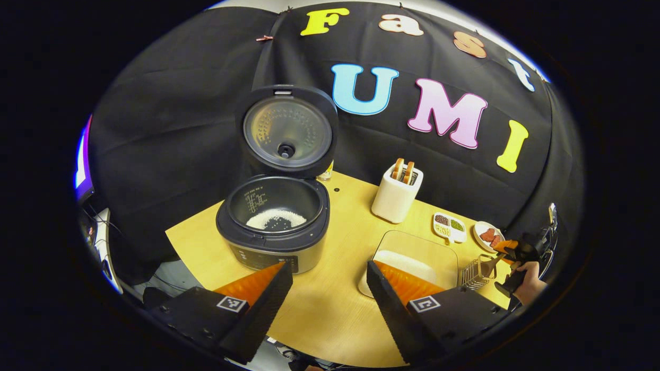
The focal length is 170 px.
Does the point at (361, 310) appear deeper in the image than the toaster at (397, 193)?
Nope.
How far is the toaster at (397, 193) from the pale wooden worktop at (330, 306) in cm?
40.5 centimetres.
For the log: distance between the open cooker at (272, 226) and the point at (324, 146) in cm?
26.0 centimetres.
Which has the lower depth value, the pale wooden worktop at (330, 306) or the open cooker at (272, 226)?
The pale wooden worktop.
Estimate the distance from the camera to the point at (348, 279). Measure in cm.
34.1 centimetres.
Estimate how far from the lens the point at (406, 149) is. Measure in cm.
69.6 centimetres.
The point at (324, 146) is how far from the camera in cm?
37.7 centimetres.
